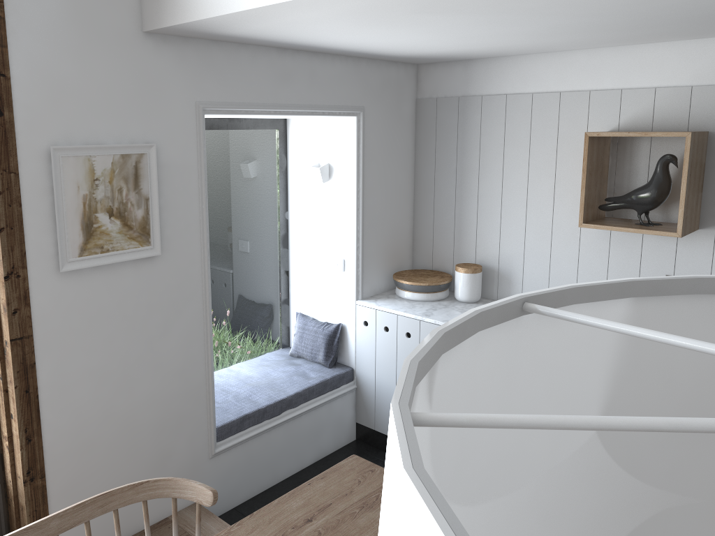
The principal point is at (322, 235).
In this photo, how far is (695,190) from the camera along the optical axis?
2.75 metres

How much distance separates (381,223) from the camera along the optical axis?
376cm

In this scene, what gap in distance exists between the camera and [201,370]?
2.89 m

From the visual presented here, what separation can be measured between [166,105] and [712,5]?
2.03m

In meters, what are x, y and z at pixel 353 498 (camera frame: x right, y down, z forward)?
(0.09, 0.73, 1.71)

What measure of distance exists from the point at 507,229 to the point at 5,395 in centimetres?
265

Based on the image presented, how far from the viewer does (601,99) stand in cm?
311

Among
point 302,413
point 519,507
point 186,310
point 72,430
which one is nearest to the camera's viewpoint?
point 519,507

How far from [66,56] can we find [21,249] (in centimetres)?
73

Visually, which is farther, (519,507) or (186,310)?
(186,310)

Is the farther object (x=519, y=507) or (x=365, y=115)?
(x=365, y=115)

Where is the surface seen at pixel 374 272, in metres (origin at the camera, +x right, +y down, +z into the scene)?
(0.32, 0.23, 3.77)

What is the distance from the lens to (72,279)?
2388 millimetres

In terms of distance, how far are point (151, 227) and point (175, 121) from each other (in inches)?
18.3

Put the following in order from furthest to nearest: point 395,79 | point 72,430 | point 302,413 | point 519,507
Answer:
point 395,79 > point 302,413 > point 72,430 > point 519,507

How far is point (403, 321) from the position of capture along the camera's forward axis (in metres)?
3.44

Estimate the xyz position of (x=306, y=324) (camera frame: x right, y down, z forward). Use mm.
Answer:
(-93, 566, 3882)

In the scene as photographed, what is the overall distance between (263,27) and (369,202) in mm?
1487

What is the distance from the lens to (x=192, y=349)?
284 centimetres

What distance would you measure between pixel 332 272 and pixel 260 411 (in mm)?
971

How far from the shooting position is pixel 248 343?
3886 millimetres

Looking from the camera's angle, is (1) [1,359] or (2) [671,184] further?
(2) [671,184]

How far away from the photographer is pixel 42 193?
2269 millimetres
